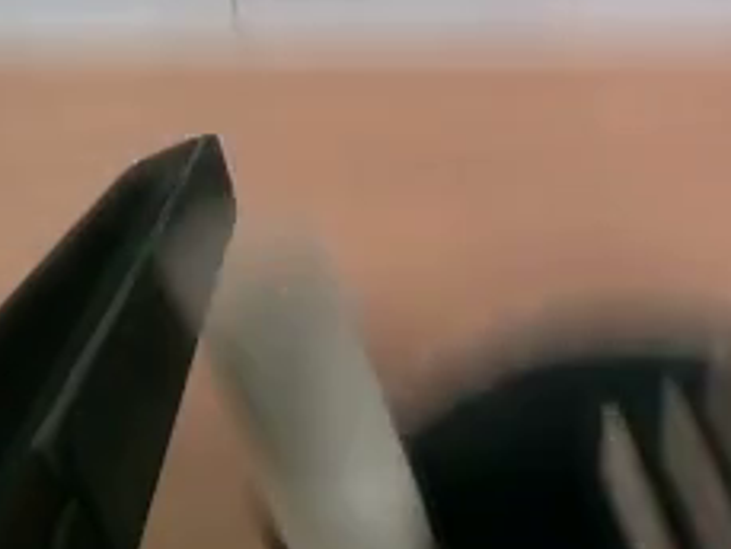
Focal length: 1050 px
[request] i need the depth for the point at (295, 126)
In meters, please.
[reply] 0.602 m, roughly.
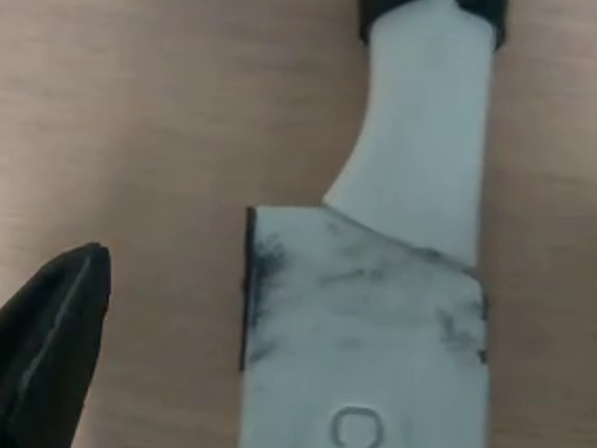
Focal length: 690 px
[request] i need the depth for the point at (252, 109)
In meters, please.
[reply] 0.163 m, roughly.
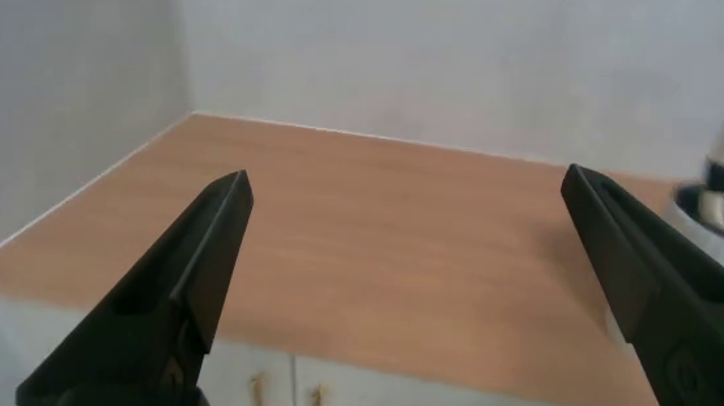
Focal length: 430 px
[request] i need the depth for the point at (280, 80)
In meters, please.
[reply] 0.960 m, roughly.
